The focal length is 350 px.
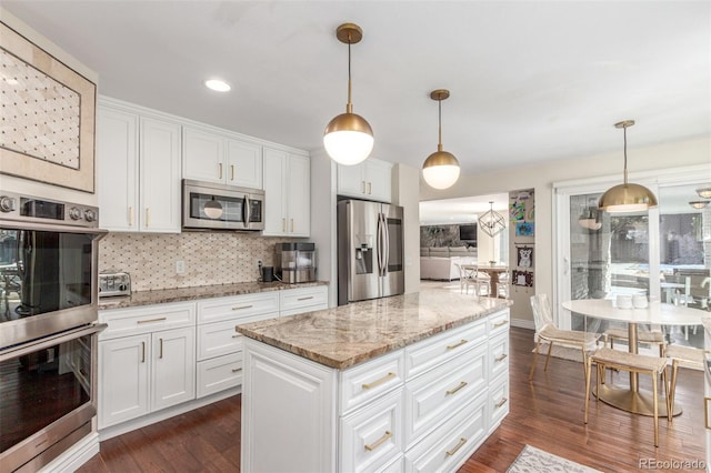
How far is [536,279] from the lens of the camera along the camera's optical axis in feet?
15.5

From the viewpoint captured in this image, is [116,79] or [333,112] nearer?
[116,79]

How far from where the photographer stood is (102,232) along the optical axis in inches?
79.4

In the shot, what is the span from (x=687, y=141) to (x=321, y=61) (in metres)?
4.03

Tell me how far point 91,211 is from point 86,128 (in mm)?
491

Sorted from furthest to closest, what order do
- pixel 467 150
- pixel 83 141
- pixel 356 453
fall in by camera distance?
pixel 467 150, pixel 83 141, pixel 356 453

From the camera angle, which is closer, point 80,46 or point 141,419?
point 80,46

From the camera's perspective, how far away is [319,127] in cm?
310

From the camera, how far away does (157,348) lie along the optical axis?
247 cm

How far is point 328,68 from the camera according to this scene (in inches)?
83.0

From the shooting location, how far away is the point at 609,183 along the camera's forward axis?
4117mm

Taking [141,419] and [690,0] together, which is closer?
[690,0]

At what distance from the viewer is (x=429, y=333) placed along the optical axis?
64.8 inches

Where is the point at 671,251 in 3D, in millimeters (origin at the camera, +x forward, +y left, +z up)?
(3842, -3508, -166)

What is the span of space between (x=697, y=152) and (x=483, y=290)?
5043 mm

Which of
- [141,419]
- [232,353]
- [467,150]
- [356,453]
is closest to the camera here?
[356,453]

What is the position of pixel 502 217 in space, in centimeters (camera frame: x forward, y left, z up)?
(1007, -428, 57)

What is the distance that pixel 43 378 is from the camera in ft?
5.68

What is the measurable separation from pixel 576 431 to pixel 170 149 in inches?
146

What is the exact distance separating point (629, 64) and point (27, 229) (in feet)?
11.0

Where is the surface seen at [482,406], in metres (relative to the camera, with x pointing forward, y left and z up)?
(2.17, -0.80, -1.07)

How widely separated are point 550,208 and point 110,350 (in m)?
4.94

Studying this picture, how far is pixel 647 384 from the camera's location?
315 centimetres
